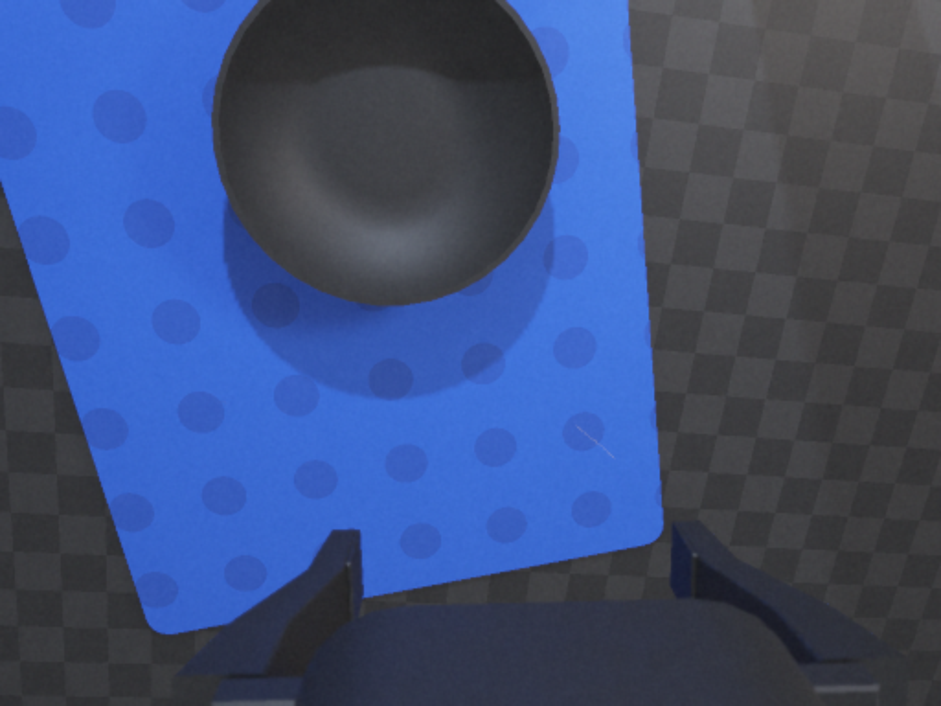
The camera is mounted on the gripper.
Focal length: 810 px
Along the direction of approach, how far does the bowl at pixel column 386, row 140 lie ahead of the tips?
A. 9.3 inches
B. 41.4 inches
C. 19.6 inches
-> A
What is the remaining forward travel for the fingers to reach point column 772, row 94?
A. 10.2 inches
B. 3.3 inches
C. 5.8 inches
-> A
Which way must you shift to be aligned with the bowl: left or right?
A. left
B. right
-> A
Give me the in-plane correction for aiming the gripper at point column 910, row 210.
A. 8.8 inches right, then 2.3 inches down
B. 8.8 inches right, then 2.3 inches up
C. 8.8 inches left, then 2.3 inches down
D. 8.8 inches left, then 2.3 inches up
-> B
so is point column 772, row 94 left of the tool tip or what
A. Yes
B. No
-> B
Left of the end effector or right of it, where's point column 930, row 350?
A. right
B. left
-> A
